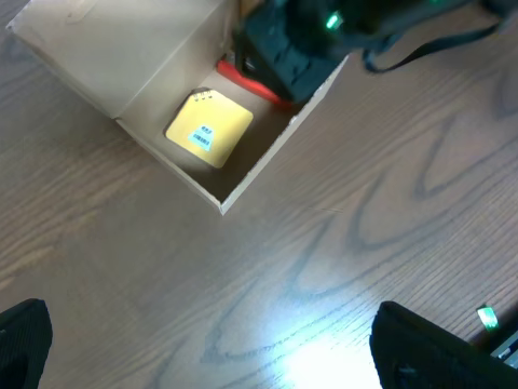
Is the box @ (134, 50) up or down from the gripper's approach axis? Up.
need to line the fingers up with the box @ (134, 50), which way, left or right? Left.
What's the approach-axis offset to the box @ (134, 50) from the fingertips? 314 mm.
